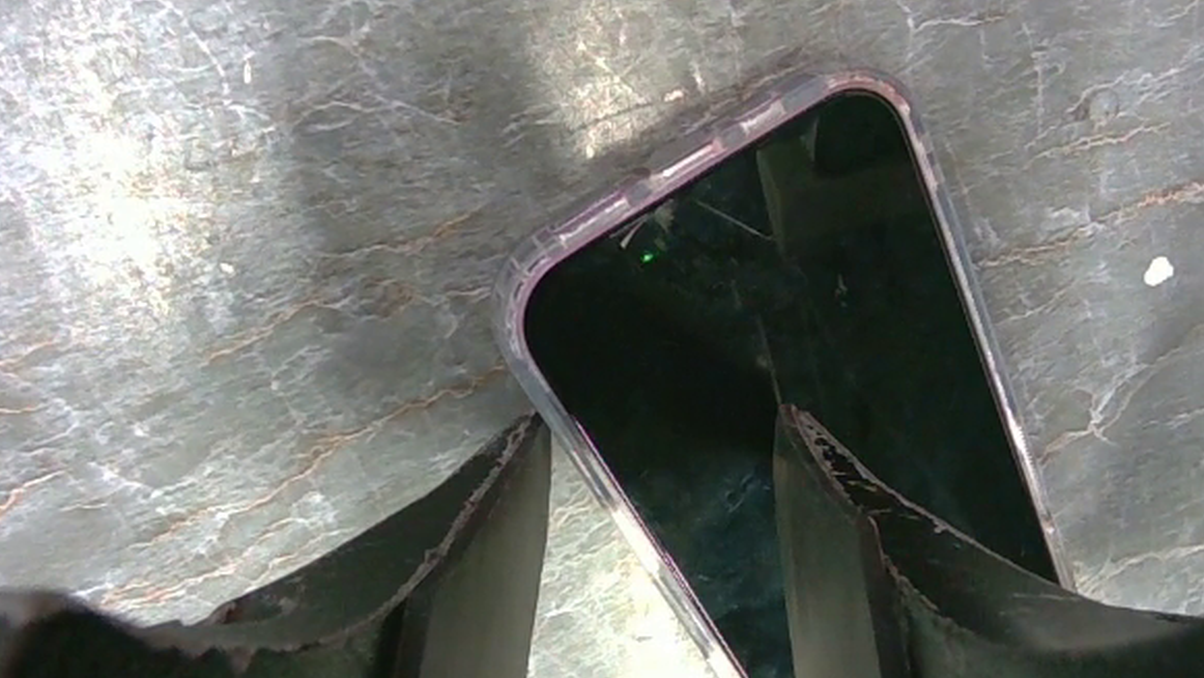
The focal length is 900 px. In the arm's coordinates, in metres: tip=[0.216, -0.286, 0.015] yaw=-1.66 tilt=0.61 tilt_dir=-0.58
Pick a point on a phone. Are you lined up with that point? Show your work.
Phone: at (744, 289)
Spot straight below the gripper: (660, 435)
Gap right in the image ~ 0.013 m
Gap up in the image ~ 0.025 m
Image right, in the arm's axes = (cos(yaw), sin(yaw)) = (cos(-1.66), sin(-1.66)) = (-0.089, -0.996)
Image up, in the arm's axes = (-sin(yaw), cos(yaw)) = (0.996, -0.089)
Move = gap right * image right + gap up * image up = 0.013 * (-0.089, -0.996) + 0.025 * (0.996, -0.089) = (0.024, -0.015) m
Goal = tip + move = (0.216, -0.286) + (0.024, -0.015) = (0.240, -0.301) m
Length of the move = sqrt(0.024**2 + (-0.015)**2) = 0.028 m
Lined up (within 0.02 m)? 0.028 >= 0.02, so no
